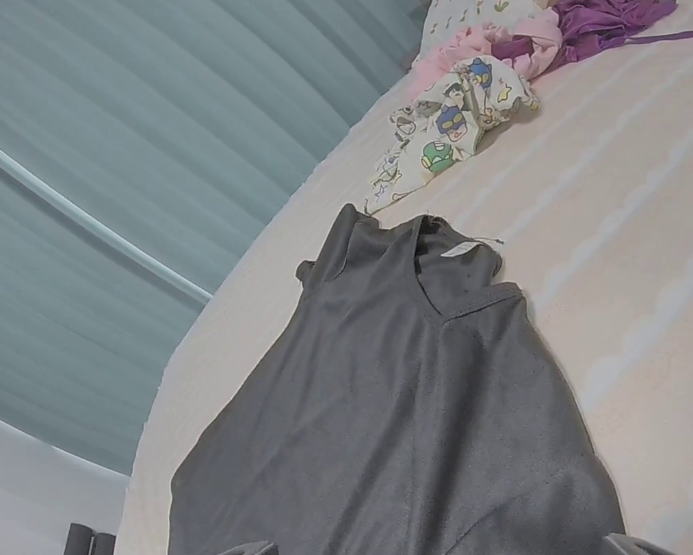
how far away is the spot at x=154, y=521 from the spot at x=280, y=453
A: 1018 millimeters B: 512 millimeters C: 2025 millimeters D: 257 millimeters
B
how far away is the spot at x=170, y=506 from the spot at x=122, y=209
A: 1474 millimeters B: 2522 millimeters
A
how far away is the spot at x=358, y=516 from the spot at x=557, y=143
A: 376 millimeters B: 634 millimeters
A
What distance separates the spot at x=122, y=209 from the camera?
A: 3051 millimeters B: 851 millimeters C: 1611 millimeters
C
